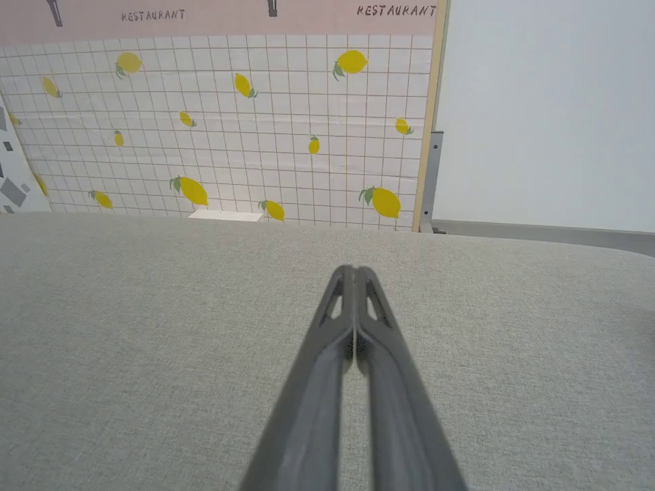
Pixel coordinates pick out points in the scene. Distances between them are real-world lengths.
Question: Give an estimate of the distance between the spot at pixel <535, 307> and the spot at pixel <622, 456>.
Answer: 13.9 cm

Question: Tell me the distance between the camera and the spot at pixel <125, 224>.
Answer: 49.9 cm

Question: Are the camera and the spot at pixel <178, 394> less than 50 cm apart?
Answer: yep

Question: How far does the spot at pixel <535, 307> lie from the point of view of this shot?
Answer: 30.7 cm

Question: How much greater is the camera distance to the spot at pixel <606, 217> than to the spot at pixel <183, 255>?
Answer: 59.8 cm

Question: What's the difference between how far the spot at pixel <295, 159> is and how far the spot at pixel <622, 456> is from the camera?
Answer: 74.4 cm

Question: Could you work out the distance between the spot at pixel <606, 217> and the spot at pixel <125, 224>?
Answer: 126.7 cm

